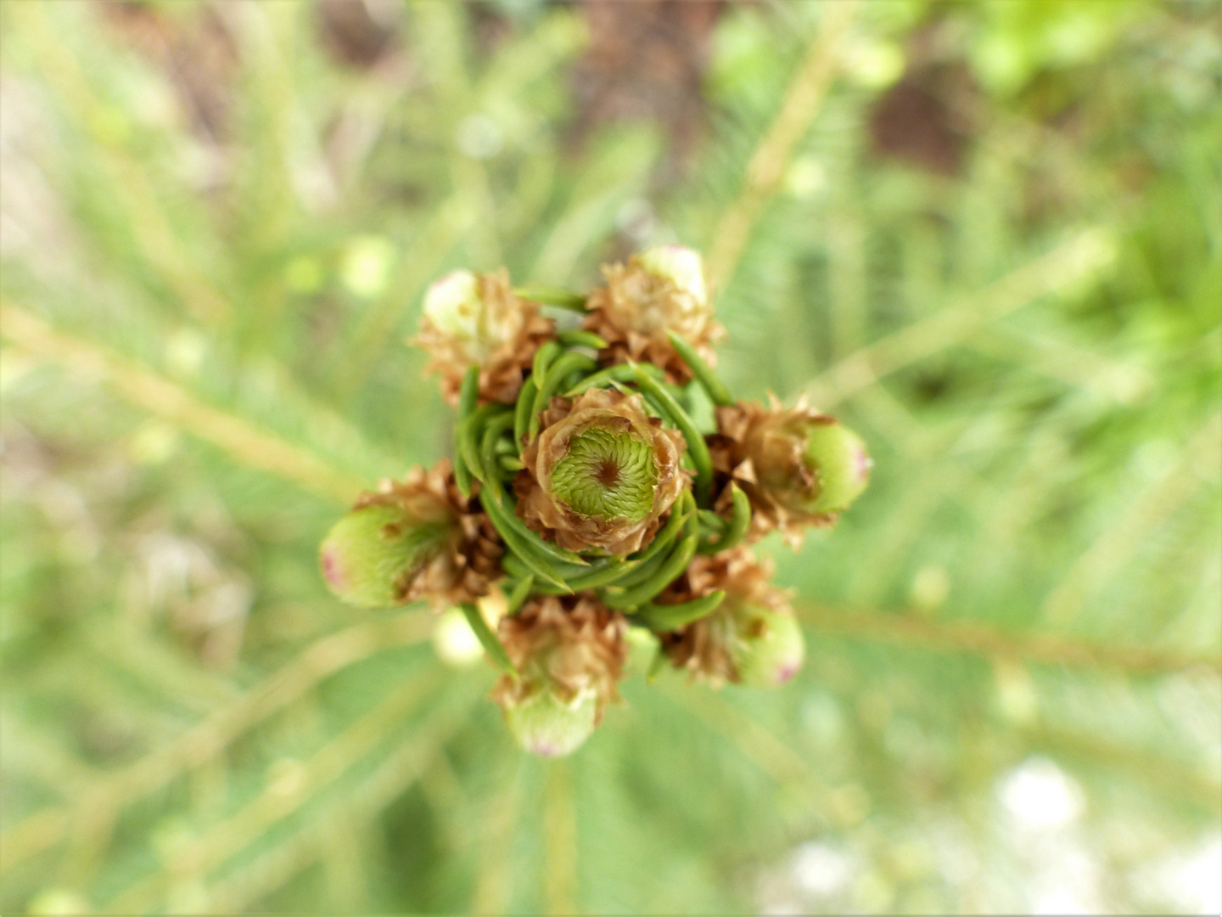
Say the depth of the central green bud located at <606, 475>. Report lengths in meters. Roughly is fine.
Answer:
The range from the camera to the central green bud located at <606, 475> is 0.05 m.
For this image, is the fir tree bud located at <412, 545> less than 0.04 m away from the camera?
Answer:
Nope
What's the camera depth reading for the green bud tip located at <377, 555>? Report lengths in meters. Roughly is fine.
Answer:
The picture puts the green bud tip located at <377, 555> at a depth of 0.06 m.
What's the as-the-crow-flies distance from the fir tree bud located at <412, 545> to the central green bud located at <606, 475>? Report lengths in meters. Roughly is fine.
Answer:
The distance of the fir tree bud located at <412, 545> from the central green bud located at <606, 475> is about 0.02 m.
Which is farther from the spot the photo was taken from, the spot at <1161, 701> or the spot at <475, 572>?
Answer:
For the spot at <1161, 701> versus the spot at <475, 572>, the deeper object is the spot at <1161, 701>.
Give the depth of the spot at <720, 644> relative to the camera. Report lengths in meters. Roughly is fine.
Answer:
The depth of the spot at <720, 644> is 0.07 m.
